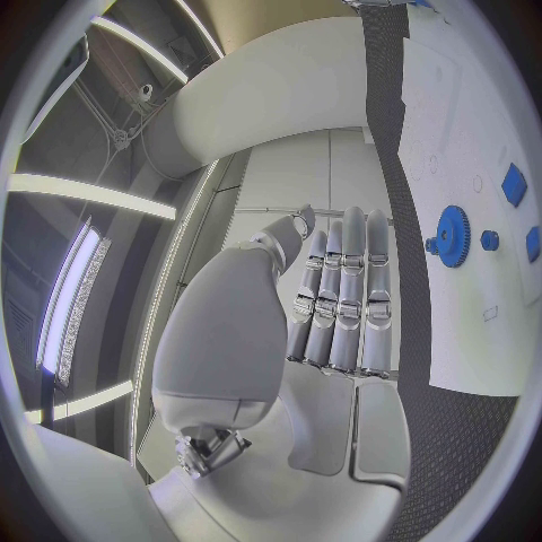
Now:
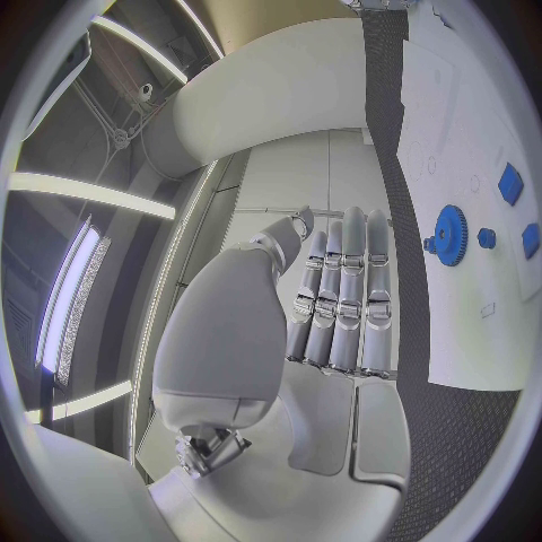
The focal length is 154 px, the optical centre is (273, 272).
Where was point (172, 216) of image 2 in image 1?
[172, 216]
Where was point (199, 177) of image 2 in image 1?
[199, 177]
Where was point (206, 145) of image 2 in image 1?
[206, 145]
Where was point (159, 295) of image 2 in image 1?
[160, 295]
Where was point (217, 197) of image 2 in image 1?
[218, 196]
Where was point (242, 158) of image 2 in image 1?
[242, 158]
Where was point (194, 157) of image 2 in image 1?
[195, 157]
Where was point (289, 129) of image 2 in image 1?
[290, 128]
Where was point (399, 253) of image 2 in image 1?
[400, 253]
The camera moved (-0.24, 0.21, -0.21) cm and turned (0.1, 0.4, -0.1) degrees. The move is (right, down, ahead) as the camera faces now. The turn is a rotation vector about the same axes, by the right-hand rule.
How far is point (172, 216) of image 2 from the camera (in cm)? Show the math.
In image 1: (172, 216)
Lens distortion: too large to triangulate
Estimated depth ≈ 119.8 cm
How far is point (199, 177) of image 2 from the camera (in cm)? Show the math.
In image 1: (199, 177)
Lens distortion: too large to triangulate
Estimated depth ≈ 168.1 cm
